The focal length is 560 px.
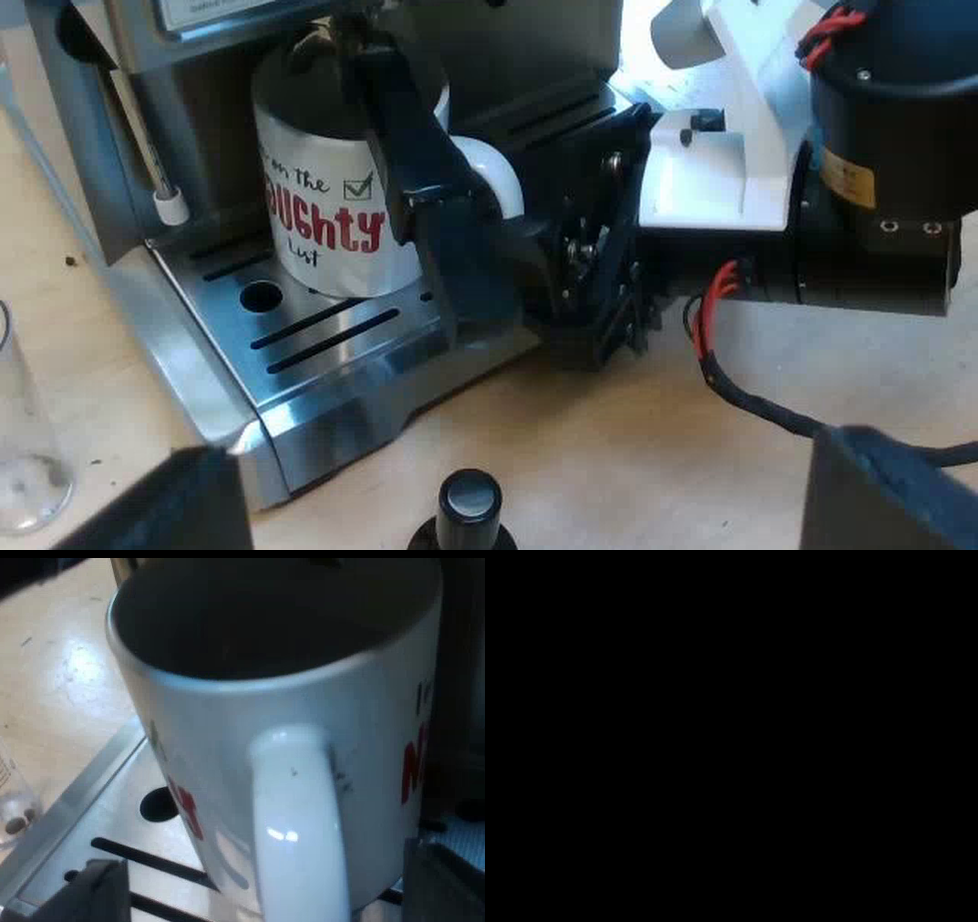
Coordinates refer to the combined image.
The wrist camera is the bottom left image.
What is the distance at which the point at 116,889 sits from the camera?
0.105 metres

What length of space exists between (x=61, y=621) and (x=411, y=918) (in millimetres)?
412

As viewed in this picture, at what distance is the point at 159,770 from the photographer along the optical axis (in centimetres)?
23.3

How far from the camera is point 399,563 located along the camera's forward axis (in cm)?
13.8

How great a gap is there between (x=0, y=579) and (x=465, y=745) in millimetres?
163

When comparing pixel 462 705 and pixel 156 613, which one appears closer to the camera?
pixel 156 613

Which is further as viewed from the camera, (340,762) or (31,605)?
(31,605)

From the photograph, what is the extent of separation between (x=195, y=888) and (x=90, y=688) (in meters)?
0.232

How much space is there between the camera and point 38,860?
209 millimetres

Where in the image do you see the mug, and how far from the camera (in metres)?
(306, 709), 0.115 metres

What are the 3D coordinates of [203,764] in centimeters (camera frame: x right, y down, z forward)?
(-0.9, 0.6, 12.8)

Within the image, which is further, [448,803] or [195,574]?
[448,803]

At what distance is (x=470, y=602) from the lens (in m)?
0.163

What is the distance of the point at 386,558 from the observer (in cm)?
14.0

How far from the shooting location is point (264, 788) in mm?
106

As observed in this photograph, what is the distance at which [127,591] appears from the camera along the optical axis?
0.143m

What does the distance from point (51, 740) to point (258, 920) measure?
8.75 inches

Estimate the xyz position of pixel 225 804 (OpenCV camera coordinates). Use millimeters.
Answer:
(-4, 16, 136)
